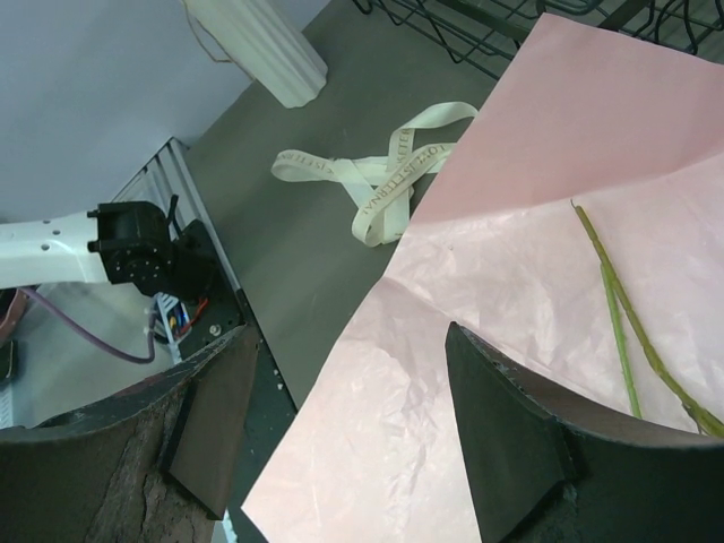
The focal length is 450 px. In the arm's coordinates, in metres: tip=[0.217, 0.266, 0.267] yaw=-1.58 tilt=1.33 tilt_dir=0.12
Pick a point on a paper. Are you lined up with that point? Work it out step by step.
Paper: pixel (602, 115)
Going straight down, the gripper lands at: (502, 414)
Error right in the picture ≈ 0.110 m
Error up in the picture ≈ 0.179 m
Picture right, in the arm's axes = (cos(yaw), sin(yaw)) = (cos(-1.58), sin(-1.58)) = (-0.009, -1.000)
Picture up, in the arm's axes = (-sin(yaw), cos(yaw)) = (1.000, -0.009)
Move = error right × picture right + error up × picture up = 0.110 × (-0.009, -1.000) + 0.179 × (1.000, -0.009) = (0.178, -0.112) m
New position = tip + move = (0.217, 0.266) + (0.178, -0.112) = (0.395, 0.154) m
Distance to move = √(0.178² + (-0.112)²) = 0.210 m
Lined up (within 0.02 m)? 0.210 ≥ 0.02, so no
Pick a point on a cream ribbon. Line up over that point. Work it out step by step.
Cream ribbon: pixel (378, 183)
Going straight down, the gripper lands at: (502, 414)
Error right in the picture ≈ -0.100 m
Error up in the picture ≈ 0.251 m
Picture right, in the arm's axes = (cos(yaw), sin(yaw)) = (cos(-1.58), sin(-1.58)) = (-0.009, -1.000)
Picture up, in the arm's axes = (-sin(yaw), cos(yaw)) = (1.000, -0.009)
Move = error right × picture right + error up × picture up = -0.100 × (-0.009, -1.000) + 0.251 × (1.000, -0.009) = (0.252, 0.098) m
New position = tip + move = (0.217, 0.266) + (0.252, 0.098) = (0.469, 0.364) m
Distance to move = √(0.252² + 0.098²) = 0.270 m
Lined up before the move (within 0.02 m)? 0.270 ≥ 0.02, so no
